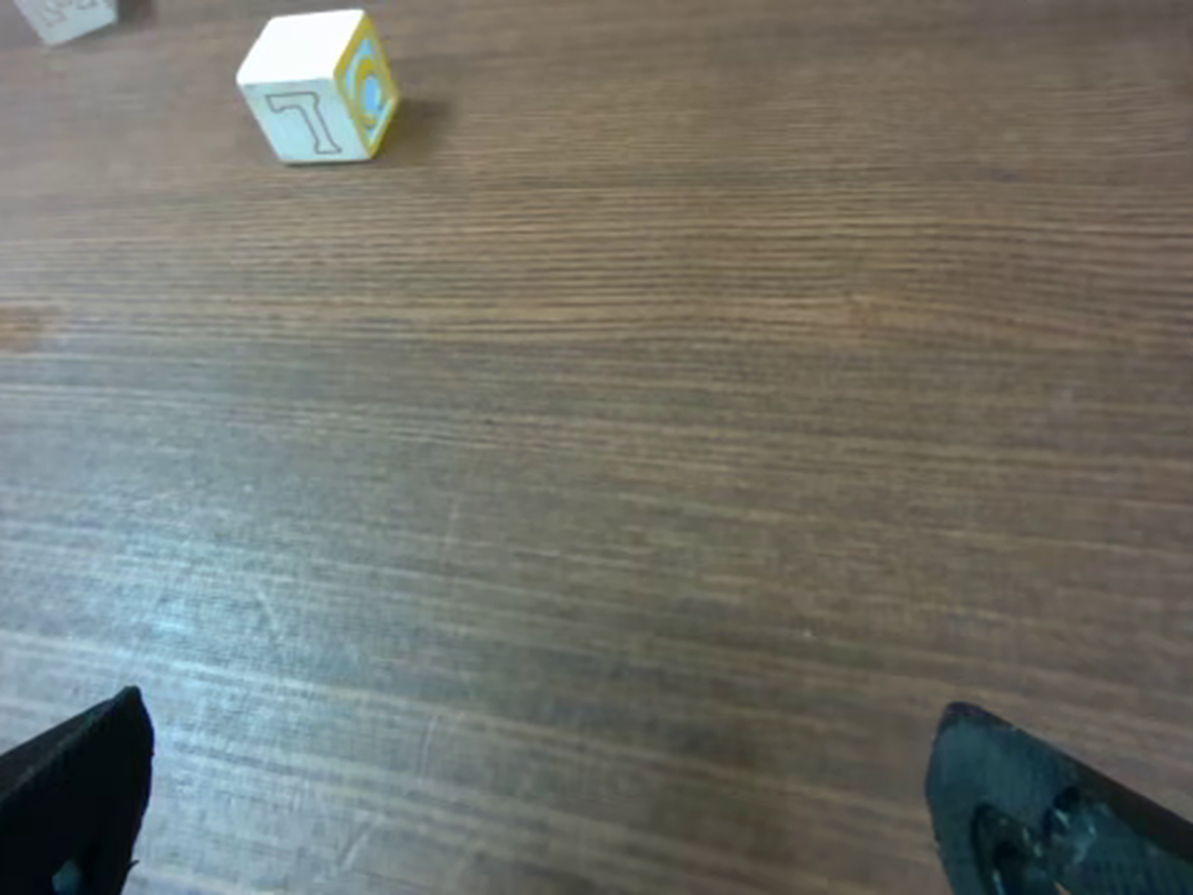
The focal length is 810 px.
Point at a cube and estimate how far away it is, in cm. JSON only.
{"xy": [314, 78], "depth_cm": 21.5}
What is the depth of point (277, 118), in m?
0.230
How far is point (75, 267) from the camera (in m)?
0.240
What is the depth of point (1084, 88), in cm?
19.5
